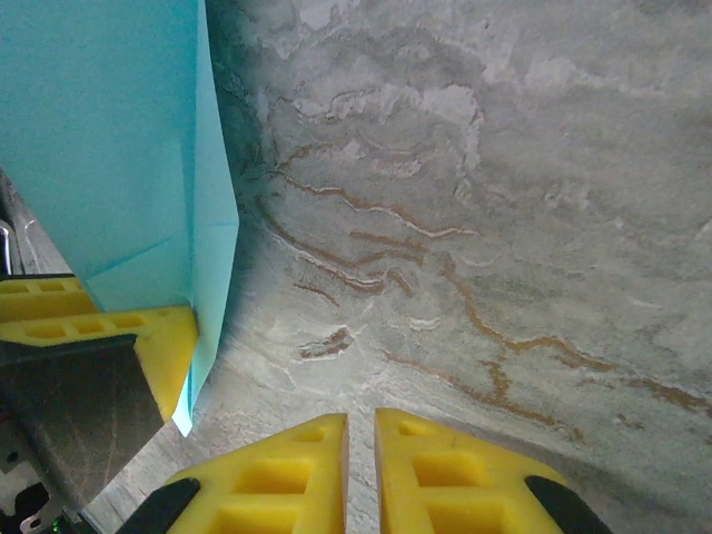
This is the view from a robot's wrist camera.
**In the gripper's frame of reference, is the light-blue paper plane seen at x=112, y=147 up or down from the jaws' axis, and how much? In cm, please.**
up: 5.0 centimeters

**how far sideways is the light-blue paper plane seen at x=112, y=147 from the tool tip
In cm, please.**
left: 7.2 centimeters

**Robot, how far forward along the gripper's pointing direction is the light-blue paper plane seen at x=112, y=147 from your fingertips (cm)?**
6.0 centimeters

